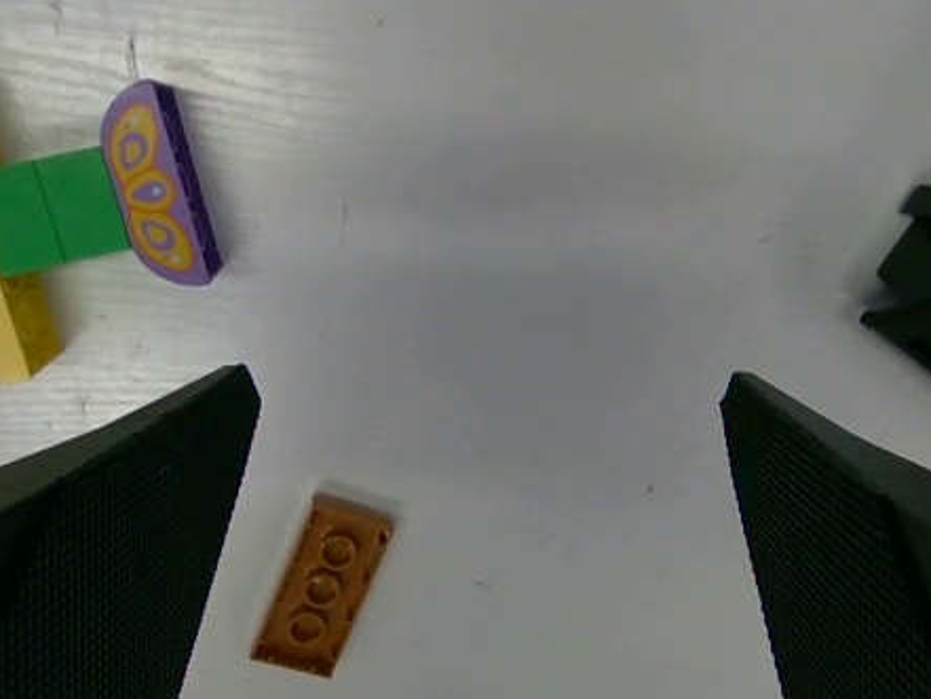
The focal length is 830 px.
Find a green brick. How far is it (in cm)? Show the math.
Location: (79, 186)
Edge pixels: (67, 153), (97, 254)
Size in pixels = √((97 - 67)² + (254 - 153)²) = 105 px
Physical size ≈ 3.1 cm
Distance = focal length × physical size / size in pixels = 830 × 3.1 / 105 = 24.5 cm
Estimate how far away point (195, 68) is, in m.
0.274
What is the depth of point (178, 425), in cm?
11.7
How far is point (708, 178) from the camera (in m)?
0.318
